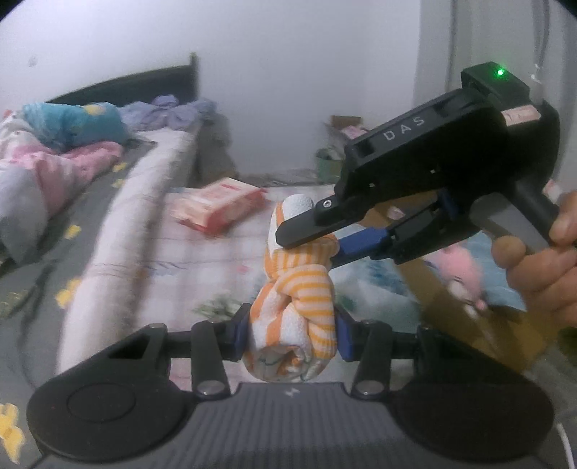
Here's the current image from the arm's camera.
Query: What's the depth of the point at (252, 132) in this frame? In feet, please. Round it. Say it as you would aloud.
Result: six feet
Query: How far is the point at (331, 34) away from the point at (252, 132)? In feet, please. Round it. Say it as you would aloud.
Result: three feet
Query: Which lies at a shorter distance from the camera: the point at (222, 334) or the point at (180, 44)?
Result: the point at (222, 334)
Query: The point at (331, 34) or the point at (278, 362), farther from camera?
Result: the point at (331, 34)
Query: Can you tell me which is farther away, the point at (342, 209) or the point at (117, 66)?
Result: the point at (117, 66)
